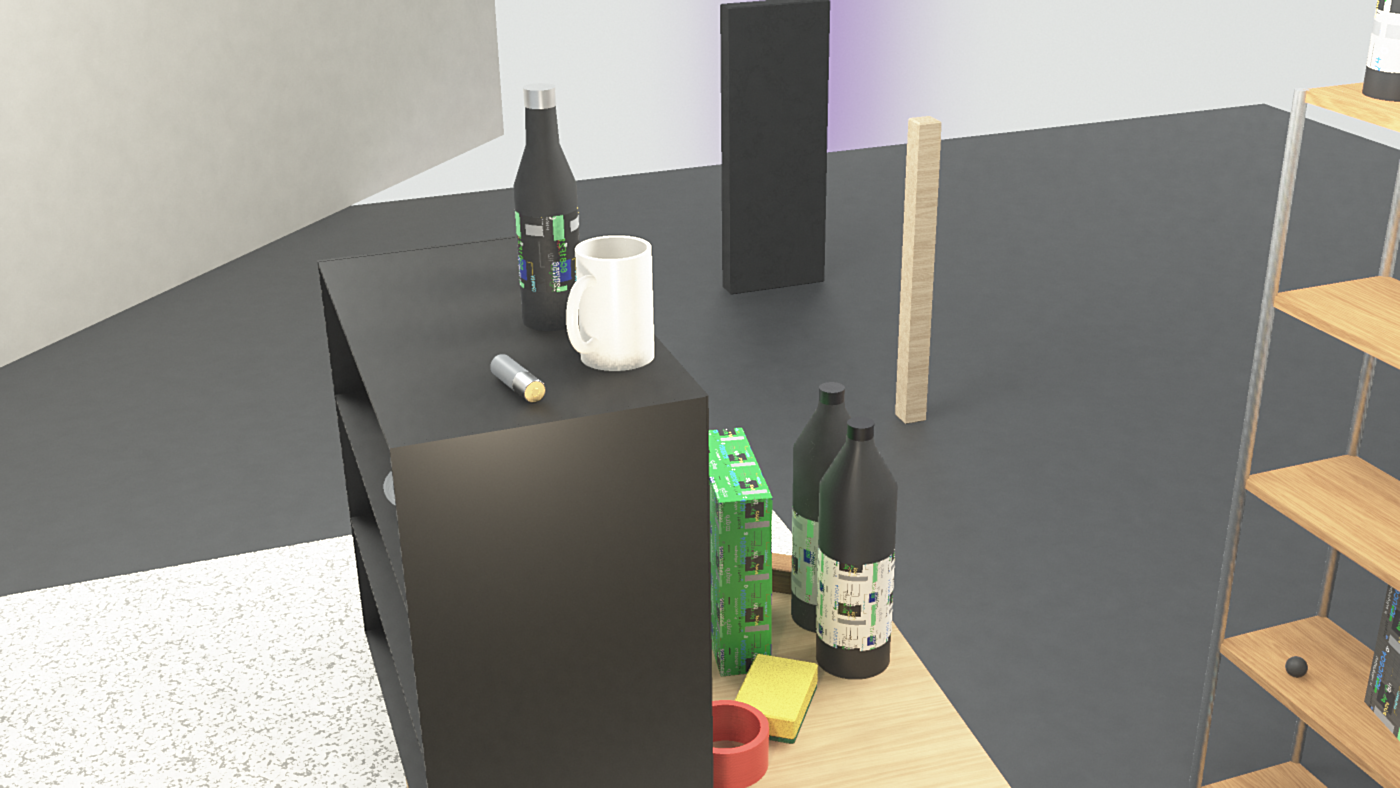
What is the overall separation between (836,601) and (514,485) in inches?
21.95

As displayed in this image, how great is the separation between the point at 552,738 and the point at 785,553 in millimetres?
672

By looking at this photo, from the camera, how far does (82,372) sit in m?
4.506

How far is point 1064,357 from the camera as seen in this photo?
4.504 meters

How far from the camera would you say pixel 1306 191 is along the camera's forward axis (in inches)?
235.34

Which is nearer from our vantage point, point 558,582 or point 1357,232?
point 558,582

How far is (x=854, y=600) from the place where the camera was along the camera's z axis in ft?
5.598

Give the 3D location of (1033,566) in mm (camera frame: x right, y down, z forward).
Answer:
(758, 392, 3420)

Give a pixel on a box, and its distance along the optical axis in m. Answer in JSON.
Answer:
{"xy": [739, 553], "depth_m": 1.694}

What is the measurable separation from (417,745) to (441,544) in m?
0.452

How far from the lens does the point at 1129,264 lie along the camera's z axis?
17.178ft

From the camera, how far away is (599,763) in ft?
4.694

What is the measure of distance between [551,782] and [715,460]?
0.469m

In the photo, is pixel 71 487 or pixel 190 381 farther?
pixel 190 381

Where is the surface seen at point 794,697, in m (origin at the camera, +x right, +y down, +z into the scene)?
(0.105, 0.336, 1.666)

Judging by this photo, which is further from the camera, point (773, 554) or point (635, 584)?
point (773, 554)

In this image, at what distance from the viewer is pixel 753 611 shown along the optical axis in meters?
1.729

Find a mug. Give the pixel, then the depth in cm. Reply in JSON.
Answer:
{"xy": [612, 303], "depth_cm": 134.0}

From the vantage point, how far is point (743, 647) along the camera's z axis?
1.747m
